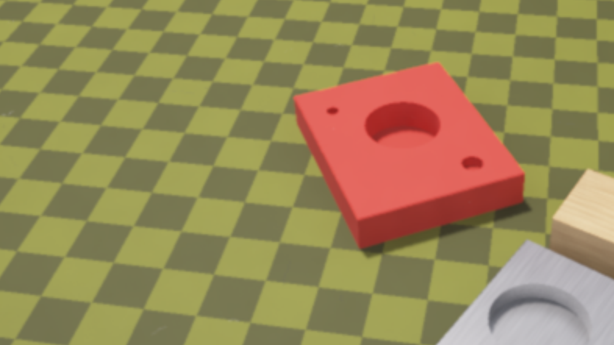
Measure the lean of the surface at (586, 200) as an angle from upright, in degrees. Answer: 90
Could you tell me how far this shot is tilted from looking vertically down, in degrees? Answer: 49
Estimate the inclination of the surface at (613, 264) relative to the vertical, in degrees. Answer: 0
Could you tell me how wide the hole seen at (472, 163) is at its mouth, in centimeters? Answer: 0.9
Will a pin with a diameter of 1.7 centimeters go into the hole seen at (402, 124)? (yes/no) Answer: yes
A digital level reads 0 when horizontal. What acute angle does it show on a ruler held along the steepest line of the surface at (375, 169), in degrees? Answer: 0
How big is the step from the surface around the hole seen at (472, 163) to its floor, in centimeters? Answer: 0.5
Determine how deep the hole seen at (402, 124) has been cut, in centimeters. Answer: 1.3
